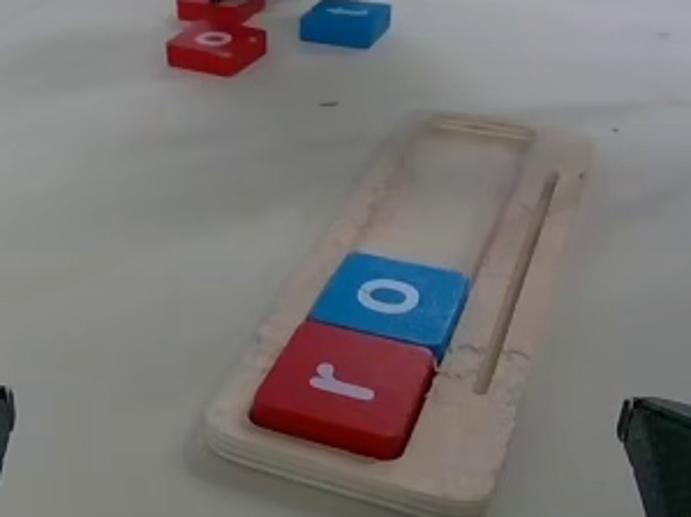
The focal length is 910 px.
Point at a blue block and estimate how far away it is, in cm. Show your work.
Position in the image: (410, 303)
Endpoints: (331, 280), (457, 316)
Apparent size = √((457 - 331)² + (316 - 280)²) = 131 px
Actual size ≈ 3.0 cm
Depth = focal length · actual size / apparent size = 910 · 3.0 / 131 = 20.8 cm
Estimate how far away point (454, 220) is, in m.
0.240
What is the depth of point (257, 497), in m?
0.173
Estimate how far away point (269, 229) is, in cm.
24.7
